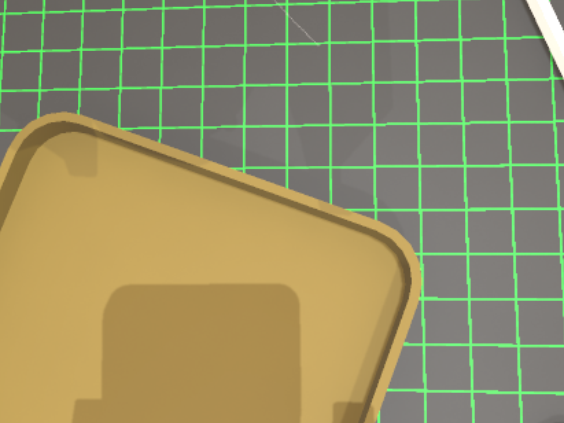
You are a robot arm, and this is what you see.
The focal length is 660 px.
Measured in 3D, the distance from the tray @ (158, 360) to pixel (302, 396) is 5 centimetres.
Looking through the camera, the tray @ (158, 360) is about 20 centimetres away.
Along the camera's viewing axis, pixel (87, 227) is 21 centimetres out.
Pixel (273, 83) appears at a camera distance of 22 centimetres.
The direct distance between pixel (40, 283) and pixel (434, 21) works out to 16 centimetres.
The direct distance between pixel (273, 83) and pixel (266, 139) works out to 2 centimetres.
